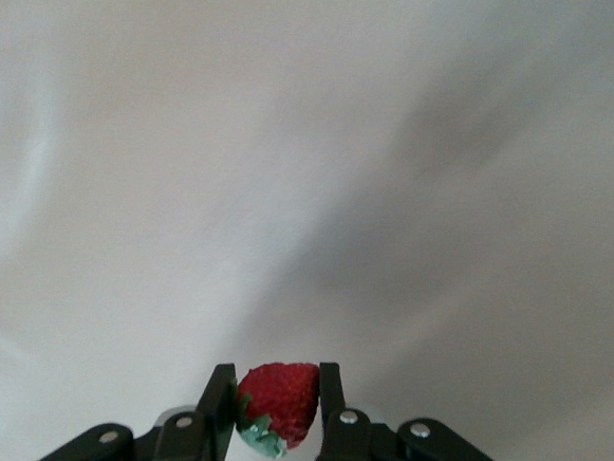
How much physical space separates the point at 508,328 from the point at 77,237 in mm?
335

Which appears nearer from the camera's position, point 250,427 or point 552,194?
point 250,427

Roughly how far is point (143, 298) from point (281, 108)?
20.9cm

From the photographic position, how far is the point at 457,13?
20.0 centimetres

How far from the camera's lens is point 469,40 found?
0.667 ft

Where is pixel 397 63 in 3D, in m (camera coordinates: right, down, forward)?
(0.048, -0.088, 0.217)

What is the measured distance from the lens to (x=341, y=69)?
22.5cm

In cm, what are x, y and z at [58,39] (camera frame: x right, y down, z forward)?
(-16.1, -12.4, 26.3)

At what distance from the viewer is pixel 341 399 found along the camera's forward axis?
129 mm

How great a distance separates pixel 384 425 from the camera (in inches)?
4.75

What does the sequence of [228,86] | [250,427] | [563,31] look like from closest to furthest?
[250,427], [563,31], [228,86]

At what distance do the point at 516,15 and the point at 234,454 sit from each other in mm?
434

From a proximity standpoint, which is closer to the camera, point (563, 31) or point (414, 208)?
point (563, 31)

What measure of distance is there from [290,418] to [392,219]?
15.2cm

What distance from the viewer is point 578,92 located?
200 millimetres

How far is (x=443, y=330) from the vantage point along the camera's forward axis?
281mm

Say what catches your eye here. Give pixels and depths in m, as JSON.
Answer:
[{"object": "strawberry", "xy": [278, 403], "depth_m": 0.133}]

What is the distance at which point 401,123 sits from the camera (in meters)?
0.229
